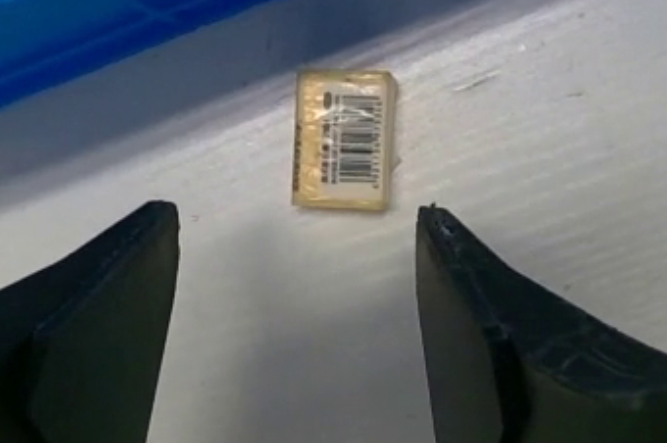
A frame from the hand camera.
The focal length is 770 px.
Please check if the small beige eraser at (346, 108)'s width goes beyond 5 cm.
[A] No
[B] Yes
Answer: [A]
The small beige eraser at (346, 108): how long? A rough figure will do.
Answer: 3 cm
